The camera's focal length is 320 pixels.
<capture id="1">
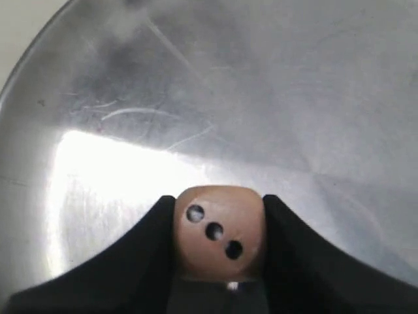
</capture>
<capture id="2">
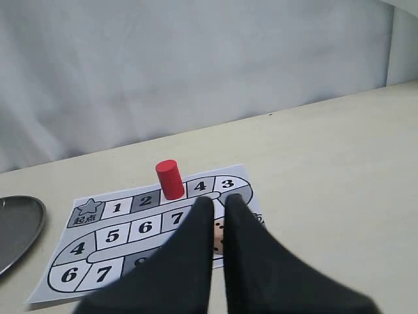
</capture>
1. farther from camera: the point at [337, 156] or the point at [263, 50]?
the point at [263, 50]
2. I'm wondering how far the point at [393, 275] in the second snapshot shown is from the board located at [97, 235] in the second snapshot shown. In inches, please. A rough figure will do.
15 in
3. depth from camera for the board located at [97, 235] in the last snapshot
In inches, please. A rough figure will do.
18 in
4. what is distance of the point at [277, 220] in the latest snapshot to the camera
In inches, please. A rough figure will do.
16 in
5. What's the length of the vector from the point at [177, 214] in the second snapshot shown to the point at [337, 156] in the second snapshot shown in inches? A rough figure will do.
10 in
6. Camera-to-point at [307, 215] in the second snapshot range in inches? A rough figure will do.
16 in
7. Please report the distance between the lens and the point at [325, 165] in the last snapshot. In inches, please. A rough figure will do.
20 in
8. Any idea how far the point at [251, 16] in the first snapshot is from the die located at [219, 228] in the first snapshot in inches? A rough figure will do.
4 in
